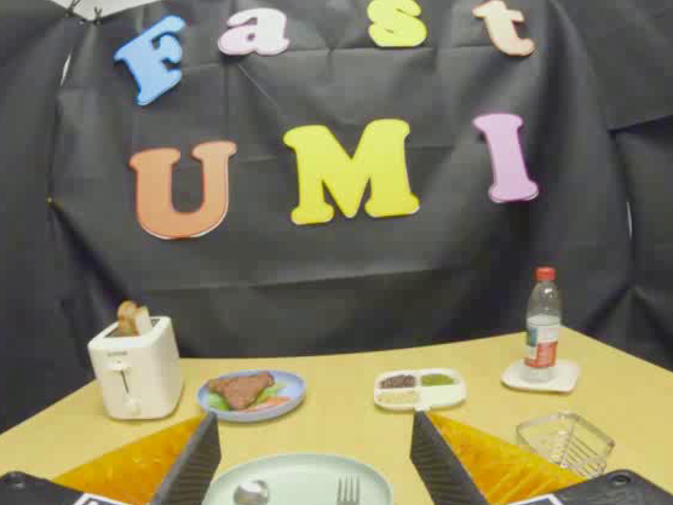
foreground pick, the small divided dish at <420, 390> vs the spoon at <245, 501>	spoon
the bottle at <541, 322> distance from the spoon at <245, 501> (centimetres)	53
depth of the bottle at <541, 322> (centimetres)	57
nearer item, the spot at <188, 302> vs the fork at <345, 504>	fork at <345, 504>
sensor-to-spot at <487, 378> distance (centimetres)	66
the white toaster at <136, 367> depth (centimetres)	52
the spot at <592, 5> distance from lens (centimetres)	82
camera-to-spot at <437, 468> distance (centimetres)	11
